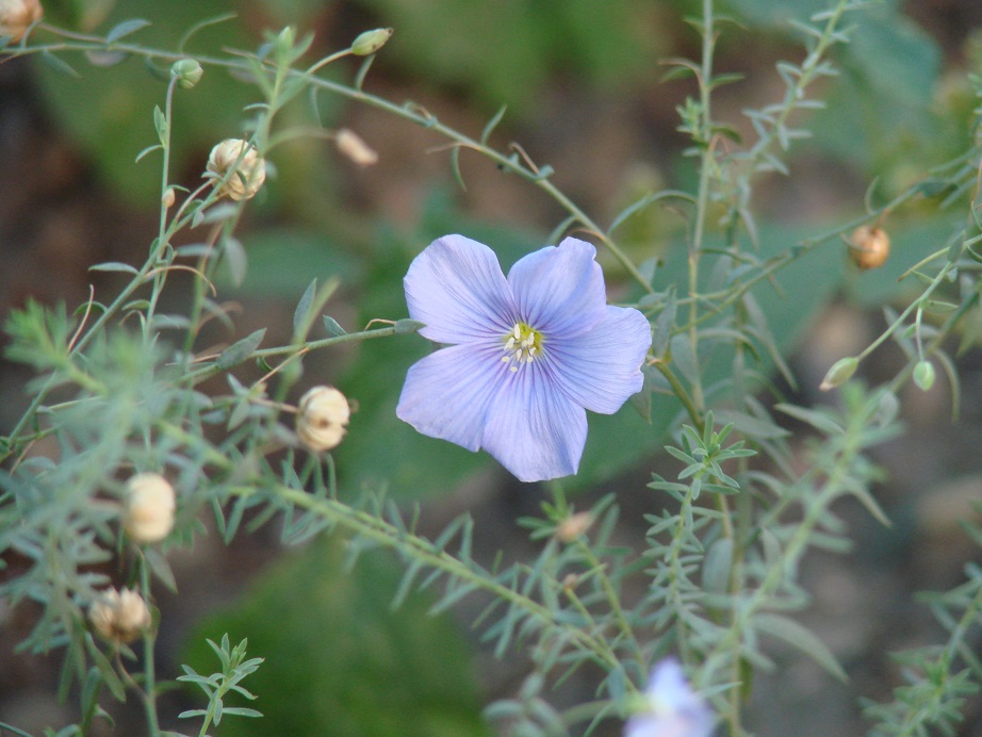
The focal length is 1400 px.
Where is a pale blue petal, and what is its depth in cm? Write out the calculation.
Position in the image: (535, 427)
Edges: (504, 364), (557, 477)
Apparent size = √((557 − 504)² + (477 − 364)²) = 125 px
Physical size ≈ 1.7 cm
Depth = focal length × physical size ÷ apparent size = 1400 × 1.7 ÷ 125 = 19.0 cm
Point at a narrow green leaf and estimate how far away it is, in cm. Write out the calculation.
Position in the image: (800, 641)
Edges: (759, 613), (848, 676)
Apparent size = √((848 − 759)² + (676 − 613)²) = 109 px
Physical size ≈ 1.3 cm
Depth = focal length × physical size ÷ apparent size = 1400 × 1.3 ÷ 109 = 16.7 cm
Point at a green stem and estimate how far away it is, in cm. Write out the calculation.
Position in the image: (444, 563)
Edges: (278, 487), (620, 666)
Apparent size = √((620 − 278)² + (666 − 487)²) = 386 px
Physical size ≈ 4.3 cm
Depth = focal length × physical size ÷ apparent size = 1400 × 4.3 ÷ 386 = 15.6 cm
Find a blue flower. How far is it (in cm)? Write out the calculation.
Position in the image: (518, 353)
Edges: (405, 284), (616, 410)
Apparent size = √((616 − 405)² + (410 − 284)²) = 246 px
Physical size ≈ 3.3 cm
Depth = focal length × physical size ÷ apparent size = 1400 × 3.3 ÷ 246 = 18.8 cm
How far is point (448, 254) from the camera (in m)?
0.182
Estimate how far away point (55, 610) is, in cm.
13.7
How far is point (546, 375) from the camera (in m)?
0.195
